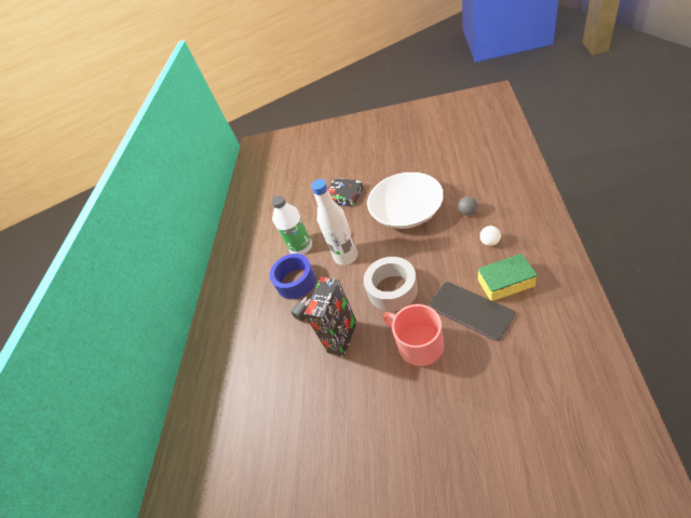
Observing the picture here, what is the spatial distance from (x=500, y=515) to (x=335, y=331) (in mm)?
390

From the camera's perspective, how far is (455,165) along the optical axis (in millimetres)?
1142

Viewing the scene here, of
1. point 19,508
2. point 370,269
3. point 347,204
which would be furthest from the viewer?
point 347,204

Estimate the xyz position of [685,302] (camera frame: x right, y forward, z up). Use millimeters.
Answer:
(1312, 1652, -169)

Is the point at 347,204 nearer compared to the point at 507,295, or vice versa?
the point at 507,295

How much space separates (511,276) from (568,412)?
10.34 inches

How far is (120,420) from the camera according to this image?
2.624ft

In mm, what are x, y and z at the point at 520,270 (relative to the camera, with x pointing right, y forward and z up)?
(348, 848, -22)

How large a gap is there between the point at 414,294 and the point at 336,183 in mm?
425

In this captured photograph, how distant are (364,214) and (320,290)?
14.96 inches

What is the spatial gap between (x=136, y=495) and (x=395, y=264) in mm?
678

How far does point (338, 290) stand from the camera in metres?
0.799

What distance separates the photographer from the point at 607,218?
6.489 feet

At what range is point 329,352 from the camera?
0.872 m

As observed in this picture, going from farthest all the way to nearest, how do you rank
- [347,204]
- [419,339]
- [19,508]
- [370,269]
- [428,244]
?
[347,204] → [428,244] → [370,269] → [419,339] → [19,508]

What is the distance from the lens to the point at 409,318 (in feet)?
2.768

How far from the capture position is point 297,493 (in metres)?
0.728

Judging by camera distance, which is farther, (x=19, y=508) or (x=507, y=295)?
(x=507, y=295)

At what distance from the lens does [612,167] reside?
215.9 cm

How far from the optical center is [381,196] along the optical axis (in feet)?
3.618

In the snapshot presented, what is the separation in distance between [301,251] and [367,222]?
183mm

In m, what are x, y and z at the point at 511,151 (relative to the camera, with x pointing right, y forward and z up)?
(0.435, 1.123, 0.282)
